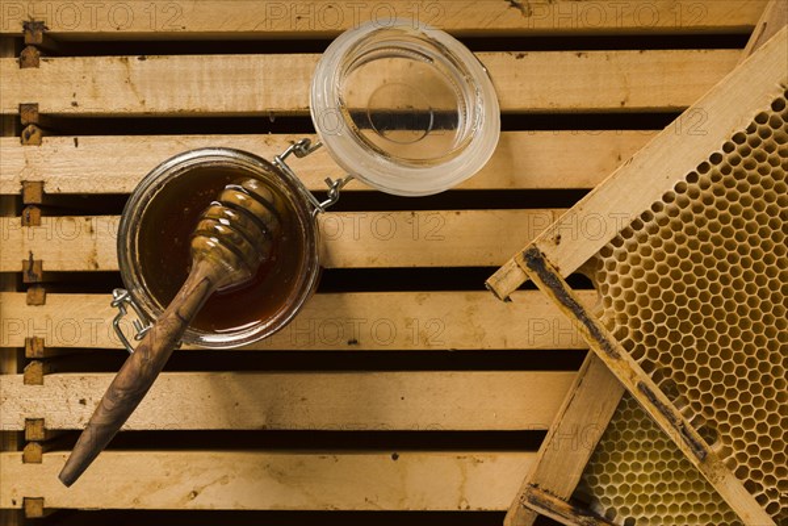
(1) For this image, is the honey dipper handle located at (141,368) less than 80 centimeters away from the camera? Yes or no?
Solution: yes
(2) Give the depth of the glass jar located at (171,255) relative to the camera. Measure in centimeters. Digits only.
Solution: 47.0
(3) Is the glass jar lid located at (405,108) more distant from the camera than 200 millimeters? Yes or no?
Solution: yes
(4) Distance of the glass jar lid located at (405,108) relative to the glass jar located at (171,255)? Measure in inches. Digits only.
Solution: 5.2
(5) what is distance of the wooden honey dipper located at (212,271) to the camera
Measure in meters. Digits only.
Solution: 0.440
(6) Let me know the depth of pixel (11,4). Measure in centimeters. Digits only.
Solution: 53.7
